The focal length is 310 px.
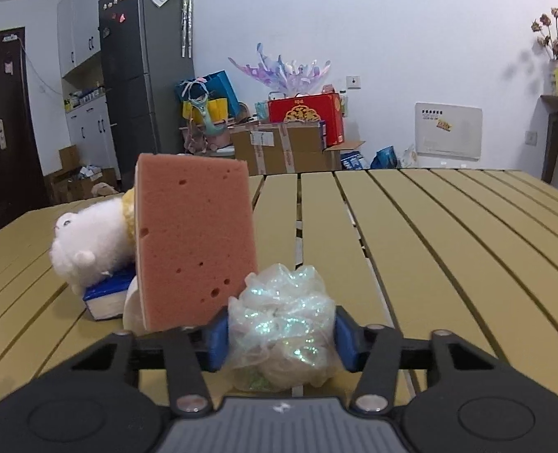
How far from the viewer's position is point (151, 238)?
12.6cm

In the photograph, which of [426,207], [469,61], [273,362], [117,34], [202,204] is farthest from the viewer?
[117,34]

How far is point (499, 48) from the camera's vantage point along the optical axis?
126.0 cm

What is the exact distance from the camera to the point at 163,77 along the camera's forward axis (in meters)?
1.923

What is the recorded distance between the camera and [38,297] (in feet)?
0.778

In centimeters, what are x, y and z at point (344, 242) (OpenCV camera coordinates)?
(6.2, 1.5, 28.5)

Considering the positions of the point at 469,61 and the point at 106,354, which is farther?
the point at 469,61

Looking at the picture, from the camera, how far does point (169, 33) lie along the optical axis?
1.882m

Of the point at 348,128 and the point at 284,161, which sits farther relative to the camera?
the point at 348,128

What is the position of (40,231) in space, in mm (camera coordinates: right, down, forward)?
(-448, 2, 445)

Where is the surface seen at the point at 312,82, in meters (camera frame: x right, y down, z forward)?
(0.207, -0.917, 1.779)

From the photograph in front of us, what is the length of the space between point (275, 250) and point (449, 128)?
181.7cm

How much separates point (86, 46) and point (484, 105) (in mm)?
3413

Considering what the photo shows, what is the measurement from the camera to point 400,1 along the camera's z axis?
4.651 ft

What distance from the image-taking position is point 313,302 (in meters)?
0.121

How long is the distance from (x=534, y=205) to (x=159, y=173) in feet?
1.501

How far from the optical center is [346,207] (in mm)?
373

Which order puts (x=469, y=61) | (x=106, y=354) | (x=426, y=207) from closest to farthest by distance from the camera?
(x=106, y=354)
(x=426, y=207)
(x=469, y=61)

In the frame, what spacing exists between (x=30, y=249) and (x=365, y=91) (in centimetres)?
192.2

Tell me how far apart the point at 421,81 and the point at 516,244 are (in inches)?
69.40

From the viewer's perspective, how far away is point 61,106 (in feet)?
8.707

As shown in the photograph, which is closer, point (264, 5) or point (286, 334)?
point (286, 334)

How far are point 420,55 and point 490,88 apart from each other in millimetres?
486
